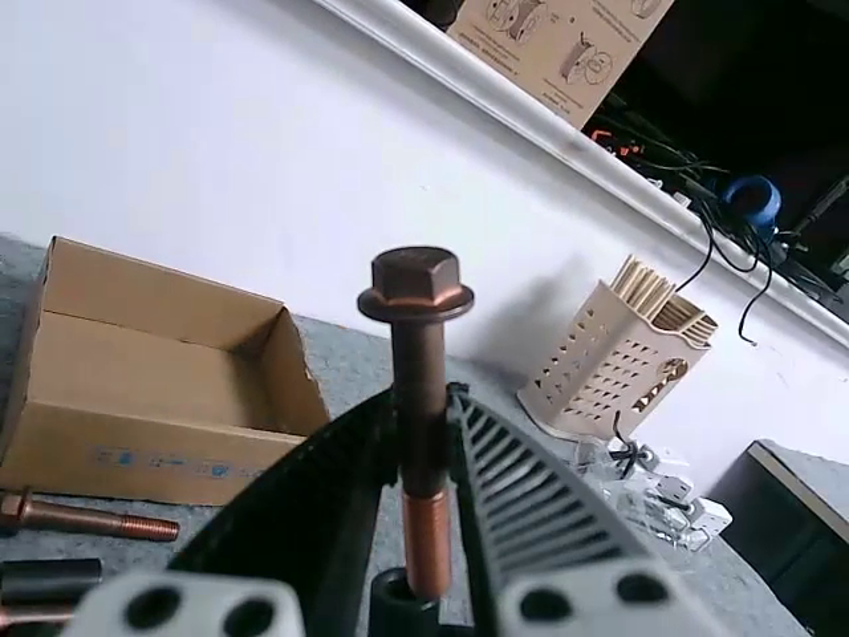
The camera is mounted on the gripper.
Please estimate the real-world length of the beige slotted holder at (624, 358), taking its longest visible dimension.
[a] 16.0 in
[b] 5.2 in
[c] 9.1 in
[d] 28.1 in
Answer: [c]
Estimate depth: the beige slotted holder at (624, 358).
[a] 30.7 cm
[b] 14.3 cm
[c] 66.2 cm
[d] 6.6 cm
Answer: [c]
